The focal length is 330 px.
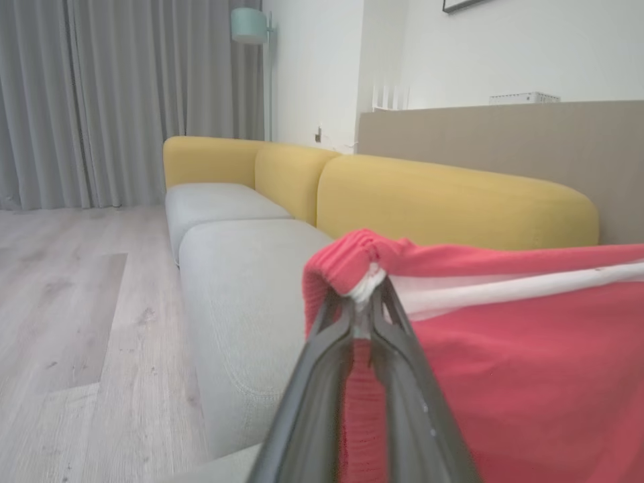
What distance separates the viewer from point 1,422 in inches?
34.01

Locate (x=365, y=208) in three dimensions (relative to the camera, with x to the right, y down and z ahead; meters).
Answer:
(0.165, -0.123, 1.225)

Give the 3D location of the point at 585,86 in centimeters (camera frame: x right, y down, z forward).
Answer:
(89.7, -53.6, 102.2)

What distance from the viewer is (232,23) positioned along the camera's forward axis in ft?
9.292

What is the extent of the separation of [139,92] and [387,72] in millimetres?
2357

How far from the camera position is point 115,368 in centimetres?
108.0

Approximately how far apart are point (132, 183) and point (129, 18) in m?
1.379

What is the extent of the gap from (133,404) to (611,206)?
1.376m

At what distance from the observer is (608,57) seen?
3.107 feet

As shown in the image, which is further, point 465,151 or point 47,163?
point 47,163

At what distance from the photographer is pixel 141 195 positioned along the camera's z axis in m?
3.302

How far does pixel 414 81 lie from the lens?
70.32 inches

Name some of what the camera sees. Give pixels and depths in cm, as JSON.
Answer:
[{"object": "yellow backrest", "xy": [453, 200], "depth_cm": 84.7}, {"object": "pale wooden floor", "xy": [31, 302], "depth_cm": 145.3}]

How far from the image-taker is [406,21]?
1795 mm

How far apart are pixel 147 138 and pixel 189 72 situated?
72.5cm

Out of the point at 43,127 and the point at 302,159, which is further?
the point at 43,127

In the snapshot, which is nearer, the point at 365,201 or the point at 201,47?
the point at 365,201

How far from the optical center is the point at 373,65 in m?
1.789
